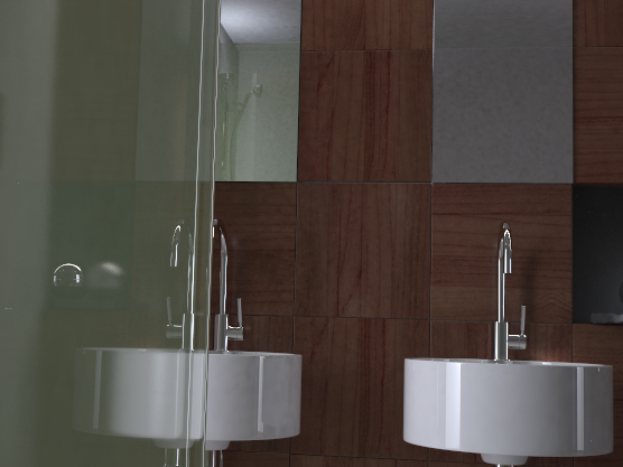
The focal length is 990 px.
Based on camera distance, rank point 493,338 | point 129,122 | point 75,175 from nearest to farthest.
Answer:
point 75,175 < point 129,122 < point 493,338

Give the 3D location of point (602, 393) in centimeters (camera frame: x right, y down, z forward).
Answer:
(55, 31, 192)

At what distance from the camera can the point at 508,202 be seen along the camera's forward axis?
231 centimetres

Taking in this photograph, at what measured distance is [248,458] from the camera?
7.57 feet

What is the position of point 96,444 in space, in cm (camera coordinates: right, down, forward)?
(-12, 12, 56)

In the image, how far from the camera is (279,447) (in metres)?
2.30

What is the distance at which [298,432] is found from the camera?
2.09 m

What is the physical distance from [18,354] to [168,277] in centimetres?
27

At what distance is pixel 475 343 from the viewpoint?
89.8 inches

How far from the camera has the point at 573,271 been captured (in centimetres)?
239

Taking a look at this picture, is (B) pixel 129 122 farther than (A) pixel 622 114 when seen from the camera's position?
No

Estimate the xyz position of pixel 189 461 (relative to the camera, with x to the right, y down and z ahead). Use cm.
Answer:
(-10, 18, 79)

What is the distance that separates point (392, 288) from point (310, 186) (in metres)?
0.31

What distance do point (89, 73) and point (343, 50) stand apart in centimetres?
190

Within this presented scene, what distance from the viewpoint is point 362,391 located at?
2.30m

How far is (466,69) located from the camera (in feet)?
7.69

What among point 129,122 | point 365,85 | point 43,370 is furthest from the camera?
point 365,85

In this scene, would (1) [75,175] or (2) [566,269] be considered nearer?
(1) [75,175]

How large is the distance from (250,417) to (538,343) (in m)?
0.71

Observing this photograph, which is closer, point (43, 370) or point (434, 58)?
point (43, 370)

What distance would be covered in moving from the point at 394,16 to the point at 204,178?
1653 millimetres

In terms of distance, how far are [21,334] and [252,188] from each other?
1.93 meters

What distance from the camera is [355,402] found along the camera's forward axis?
2.30m
